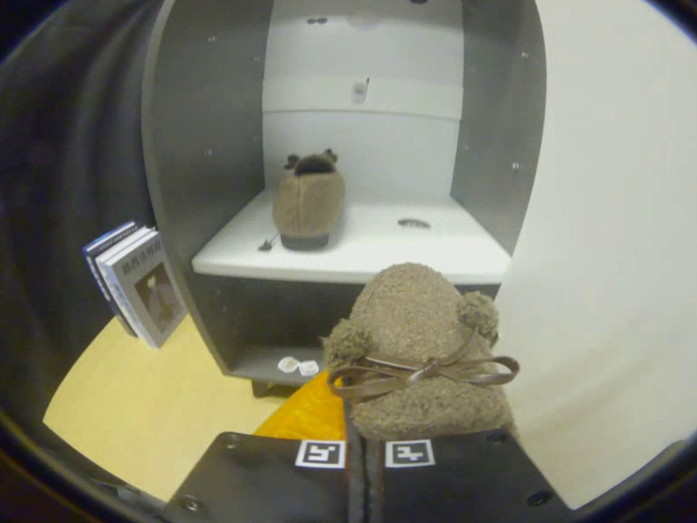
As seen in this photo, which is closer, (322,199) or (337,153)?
(322,199)

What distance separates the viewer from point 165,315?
55.1 centimetres

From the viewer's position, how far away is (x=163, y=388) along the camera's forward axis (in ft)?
1.40

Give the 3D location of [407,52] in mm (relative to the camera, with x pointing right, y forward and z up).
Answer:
(92, 353, 403)

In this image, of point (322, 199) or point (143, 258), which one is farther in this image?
point (143, 258)

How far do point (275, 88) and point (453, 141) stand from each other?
33.1 centimetres

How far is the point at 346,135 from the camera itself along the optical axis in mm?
448

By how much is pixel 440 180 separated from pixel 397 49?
0.944 feet

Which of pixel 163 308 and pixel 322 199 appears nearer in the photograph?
pixel 322 199

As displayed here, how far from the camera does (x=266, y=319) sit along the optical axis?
0.47 meters

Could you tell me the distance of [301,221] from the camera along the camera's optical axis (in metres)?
0.26

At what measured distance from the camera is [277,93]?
404 millimetres

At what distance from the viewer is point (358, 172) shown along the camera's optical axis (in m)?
0.48

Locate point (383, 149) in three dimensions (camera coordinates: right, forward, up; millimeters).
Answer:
(59, 459, 220)

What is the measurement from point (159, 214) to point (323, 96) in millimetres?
349

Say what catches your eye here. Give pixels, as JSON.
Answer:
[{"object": "white shelf", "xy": [358, 250]}, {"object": "yellow wooden tabletop", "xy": [147, 407]}, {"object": "thin brown ribbon bow", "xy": [430, 369]}]

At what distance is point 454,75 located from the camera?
0.37 m

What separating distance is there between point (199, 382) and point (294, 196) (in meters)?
0.47
